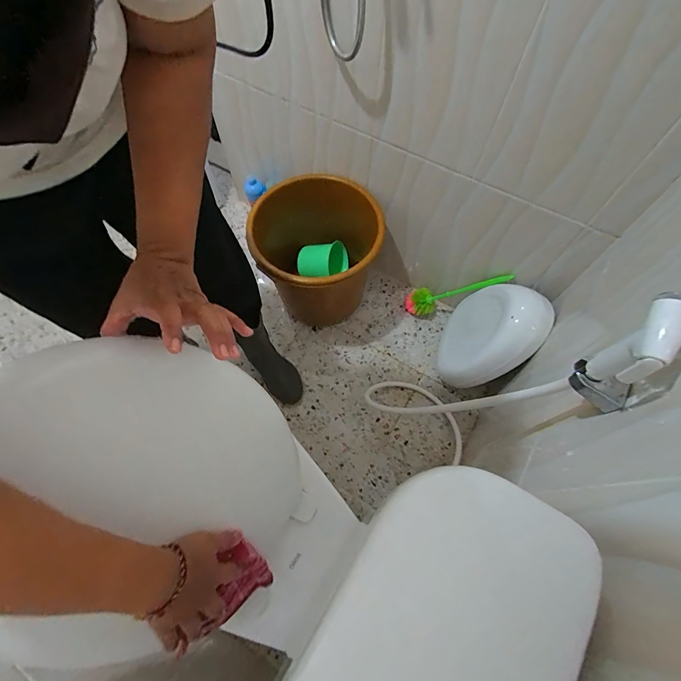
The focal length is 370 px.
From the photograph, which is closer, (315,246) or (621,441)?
(621,441)

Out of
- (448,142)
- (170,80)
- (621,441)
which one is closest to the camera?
(170,80)

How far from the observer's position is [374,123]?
0.817 m

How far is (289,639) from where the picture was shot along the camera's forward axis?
0.518 metres

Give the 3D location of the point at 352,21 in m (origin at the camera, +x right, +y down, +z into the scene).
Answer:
(0.021, -0.571, 0.656)

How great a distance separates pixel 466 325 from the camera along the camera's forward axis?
1089 millimetres

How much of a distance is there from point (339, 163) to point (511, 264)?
0.504m

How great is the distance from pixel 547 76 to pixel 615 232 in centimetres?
30.8

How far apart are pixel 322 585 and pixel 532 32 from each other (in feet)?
3.002

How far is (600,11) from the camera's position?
540 millimetres

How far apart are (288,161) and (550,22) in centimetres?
68.3

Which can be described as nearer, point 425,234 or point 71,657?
point 71,657

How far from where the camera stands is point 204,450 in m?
0.467

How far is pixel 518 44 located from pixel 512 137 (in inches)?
6.17

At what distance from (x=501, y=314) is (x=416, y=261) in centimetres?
30.1

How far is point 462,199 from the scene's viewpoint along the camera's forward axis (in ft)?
2.866

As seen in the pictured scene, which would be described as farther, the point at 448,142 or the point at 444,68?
the point at 448,142

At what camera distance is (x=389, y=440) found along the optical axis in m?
1.036

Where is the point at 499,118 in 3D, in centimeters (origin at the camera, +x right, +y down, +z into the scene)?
(30.3, -42.4, 69.9)

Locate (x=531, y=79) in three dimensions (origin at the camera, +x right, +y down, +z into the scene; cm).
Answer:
(32.7, -44.8, 62.9)

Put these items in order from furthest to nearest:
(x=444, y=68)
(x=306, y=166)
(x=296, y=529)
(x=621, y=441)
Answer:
(x=306, y=166), (x=444, y=68), (x=296, y=529), (x=621, y=441)

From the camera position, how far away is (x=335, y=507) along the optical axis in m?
0.601

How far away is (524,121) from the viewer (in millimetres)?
690
